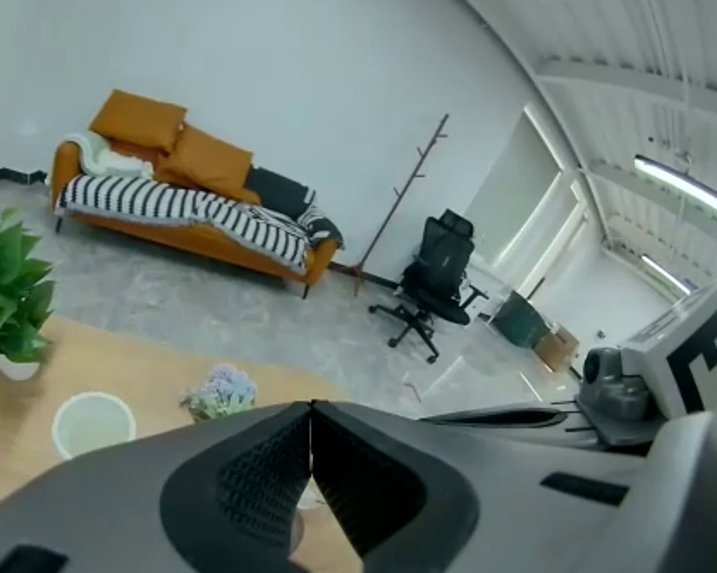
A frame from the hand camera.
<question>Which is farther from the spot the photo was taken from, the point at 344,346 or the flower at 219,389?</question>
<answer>the point at 344,346</answer>
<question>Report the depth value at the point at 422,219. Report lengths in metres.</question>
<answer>2.555 m</answer>
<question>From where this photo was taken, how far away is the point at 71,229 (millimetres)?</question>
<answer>955 mm</answer>
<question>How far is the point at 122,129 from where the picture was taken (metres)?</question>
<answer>0.971 m</answer>
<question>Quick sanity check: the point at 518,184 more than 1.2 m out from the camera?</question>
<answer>yes</answer>
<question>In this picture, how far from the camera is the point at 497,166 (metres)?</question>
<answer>2.625 m</answer>
